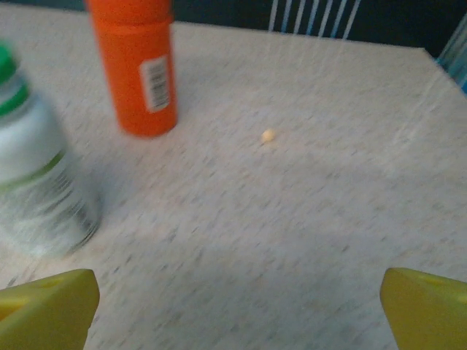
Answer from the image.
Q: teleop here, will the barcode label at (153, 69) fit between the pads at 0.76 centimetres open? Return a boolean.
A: false
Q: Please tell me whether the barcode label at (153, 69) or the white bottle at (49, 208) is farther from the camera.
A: the barcode label
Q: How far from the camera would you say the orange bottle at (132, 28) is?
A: 17.3 centimetres
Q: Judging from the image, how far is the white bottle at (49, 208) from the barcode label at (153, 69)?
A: 11.3 centimetres
